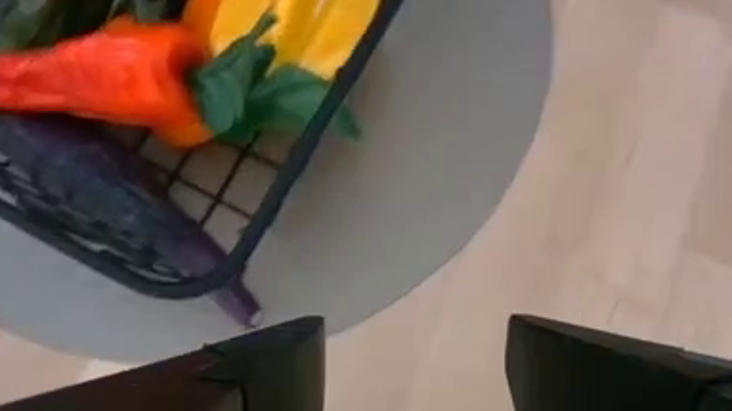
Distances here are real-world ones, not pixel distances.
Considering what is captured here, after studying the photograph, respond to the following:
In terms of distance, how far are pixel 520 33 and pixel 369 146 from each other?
110 millimetres

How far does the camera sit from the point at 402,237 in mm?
326

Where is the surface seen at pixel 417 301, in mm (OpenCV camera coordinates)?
(27, 50, 319)

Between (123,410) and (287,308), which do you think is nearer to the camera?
(123,410)

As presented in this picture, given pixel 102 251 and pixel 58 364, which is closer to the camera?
pixel 102 251

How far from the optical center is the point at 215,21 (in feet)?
0.902

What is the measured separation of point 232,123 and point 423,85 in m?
0.135

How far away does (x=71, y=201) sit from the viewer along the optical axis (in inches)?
11.22

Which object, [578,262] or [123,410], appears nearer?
[123,410]

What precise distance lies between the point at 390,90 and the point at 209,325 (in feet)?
0.527

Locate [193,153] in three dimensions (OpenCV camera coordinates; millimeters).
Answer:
(-93, -28, 336)

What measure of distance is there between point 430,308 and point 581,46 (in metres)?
0.173

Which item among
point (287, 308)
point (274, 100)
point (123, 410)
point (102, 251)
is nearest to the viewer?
point (123, 410)

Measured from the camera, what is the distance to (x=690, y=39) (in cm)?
35.8

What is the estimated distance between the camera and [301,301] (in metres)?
0.311

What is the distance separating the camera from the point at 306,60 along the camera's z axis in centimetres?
27.9

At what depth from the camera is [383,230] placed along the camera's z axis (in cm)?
32.7

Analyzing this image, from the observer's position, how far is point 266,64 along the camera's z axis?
0.265m

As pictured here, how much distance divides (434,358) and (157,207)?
15.2 centimetres

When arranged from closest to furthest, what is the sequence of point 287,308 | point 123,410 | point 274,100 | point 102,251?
point 123,410, point 102,251, point 274,100, point 287,308

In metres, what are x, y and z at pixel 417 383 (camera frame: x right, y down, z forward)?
(0.026, 0.088, 0.303)

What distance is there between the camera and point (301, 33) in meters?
0.276

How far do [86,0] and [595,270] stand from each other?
29.8cm
